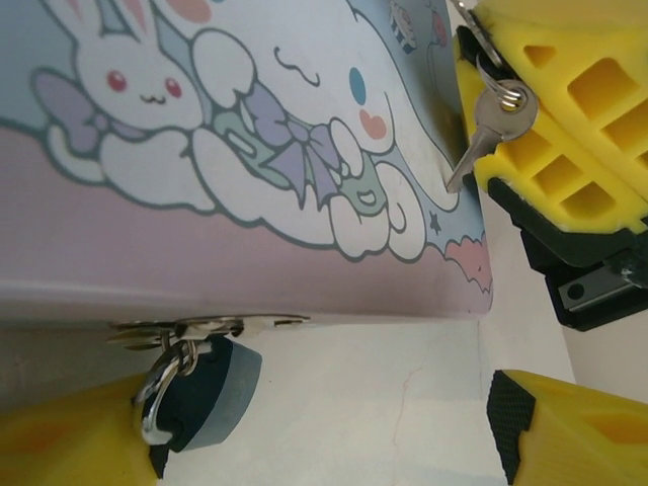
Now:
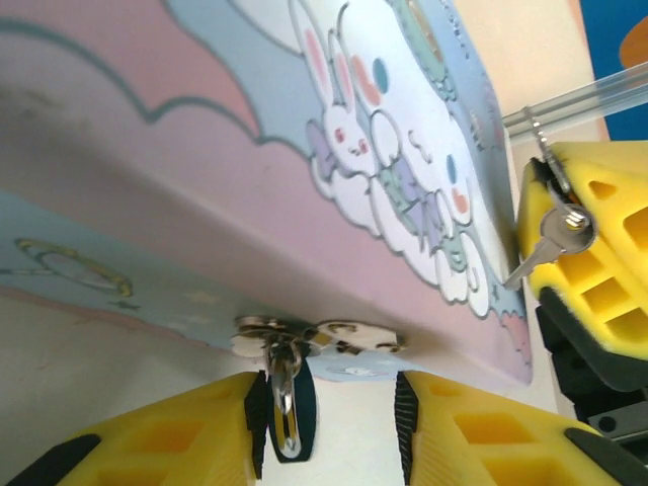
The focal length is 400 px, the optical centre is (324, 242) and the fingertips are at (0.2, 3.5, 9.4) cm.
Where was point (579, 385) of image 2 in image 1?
[547, 258]
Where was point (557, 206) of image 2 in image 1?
[489, 86]
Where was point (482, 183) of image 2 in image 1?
[413, 94]
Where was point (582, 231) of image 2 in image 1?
[521, 110]
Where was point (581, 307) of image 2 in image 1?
[533, 192]
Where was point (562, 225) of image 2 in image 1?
[498, 108]
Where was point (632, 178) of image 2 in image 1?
[573, 33]
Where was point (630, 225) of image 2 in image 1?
[576, 91]
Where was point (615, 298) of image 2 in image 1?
[567, 176]
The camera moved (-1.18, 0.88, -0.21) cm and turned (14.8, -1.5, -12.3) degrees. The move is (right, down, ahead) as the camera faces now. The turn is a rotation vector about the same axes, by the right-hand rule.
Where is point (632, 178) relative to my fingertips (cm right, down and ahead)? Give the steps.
In image 1: (573, 33)
Lens distortion: small
With the camera's turn undone = (573, 33) rotated by (-14.8, 1.5, 12.3) degrees = (594, 201)
Disparity in x = 594 - 632 = -38 px
Pixels from centre = 594 - 324 = 270 px
Depth = (focal length * move right - pixels from centre * move ahead) / disparity = (400 * (-1.18) - 270 * (-0.21)) / (-38) = (-472 - (-56.7)) / (-38) = -415.3 / (-38) = 10.9 cm
Right of the camera = (x - centre x) * depth / focal length = (632 - 324) * 10.9 / 400 = 8.4 cm
Down from the camera = (y - centre y) * depth / focal length = (178 - 242) * 10.9 / 400 = -1.7 cm
From the fingertips = (right, down, depth) - fingertips = (8.4, -1.7, 10.9) - (0.2, 3.5, 9.4) = (8.2, -5.2, 1.5) cm
Between the fingers? no
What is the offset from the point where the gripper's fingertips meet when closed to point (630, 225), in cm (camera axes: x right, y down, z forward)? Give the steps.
In image 1: (576, 91)
Lens distortion: small
With the camera's turn undone = (576, 91) rotated by (-14.8, 1.5, 12.3) degrees = (594, 254)
Disparity in x = 594 - 630 = -36 px
Pixels from centre = 594 - 324 = 270 px
Depth = (focal length * move right - pixels from centre * move ahead) / disparity = (400 * (-1.18) - 270 * (-0.21)) / (-36) = (-472 - (-56.7)) / (-36) = -415.3 / (-36) = 11.5 cm
Right of the camera = (x - centre x) * depth / focal length = (630 - 324) * 11.5 / 400 = 8.8 cm
Down from the camera = (y - centre y) * depth / focal length = (225 - 242) * 11.5 / 400 = -0.5 cm
From the fingertips = (right, down, depth) - fingertips = (8.8, -0.5, 11.5) - (0.2, 3.5, 9.4) = (8.6, -4.0, 2.1) cm
Between the fingers? no
